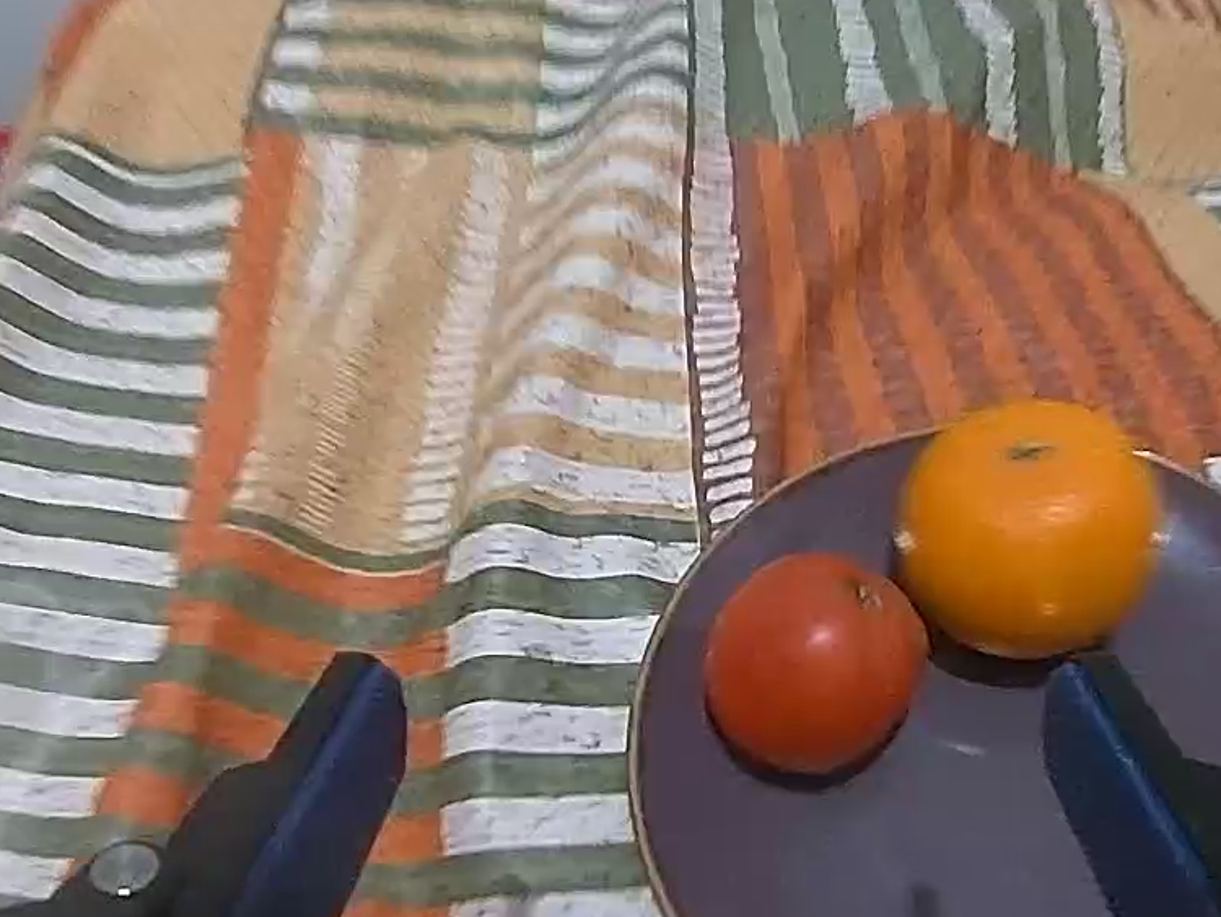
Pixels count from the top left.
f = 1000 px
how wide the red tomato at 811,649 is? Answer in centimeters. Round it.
5 centimeters

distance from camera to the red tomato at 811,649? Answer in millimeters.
204 millimeters

